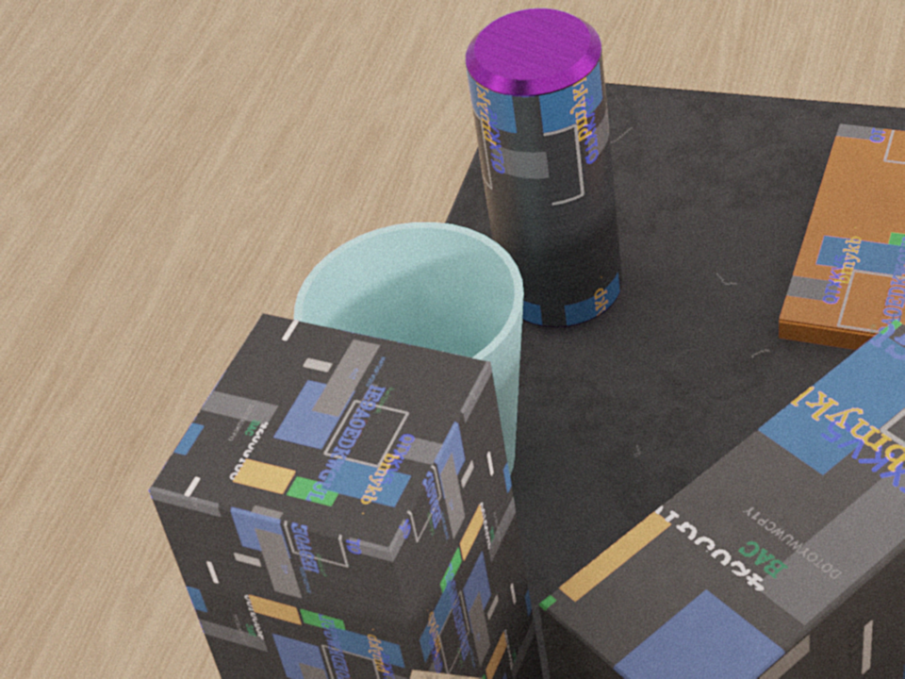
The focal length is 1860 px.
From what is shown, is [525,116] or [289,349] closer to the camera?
[289,349]

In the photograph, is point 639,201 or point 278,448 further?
point 639,201

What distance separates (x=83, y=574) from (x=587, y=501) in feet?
3.957

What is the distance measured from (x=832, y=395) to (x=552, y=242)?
0.174m

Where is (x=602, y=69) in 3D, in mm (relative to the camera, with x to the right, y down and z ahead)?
(58, -104, 718)

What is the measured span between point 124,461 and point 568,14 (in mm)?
1304

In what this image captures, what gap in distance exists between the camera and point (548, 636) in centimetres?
57.9

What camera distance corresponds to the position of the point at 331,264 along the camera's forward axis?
27.82 inches

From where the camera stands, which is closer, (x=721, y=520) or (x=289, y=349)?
(x=289, y=349)

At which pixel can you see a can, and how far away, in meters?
[548, 160], 0.722 meters

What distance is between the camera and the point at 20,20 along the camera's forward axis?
2536 millimetres

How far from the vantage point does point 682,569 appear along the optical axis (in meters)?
0.572

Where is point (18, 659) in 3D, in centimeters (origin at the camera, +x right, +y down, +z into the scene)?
(-41.7, 30.7, 178.2)

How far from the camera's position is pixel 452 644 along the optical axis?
0.537 meters

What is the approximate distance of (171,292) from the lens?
6.939ft

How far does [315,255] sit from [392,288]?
55.44 inches

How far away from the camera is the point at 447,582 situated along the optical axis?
20.56 inches

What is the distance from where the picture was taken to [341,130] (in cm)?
227.9
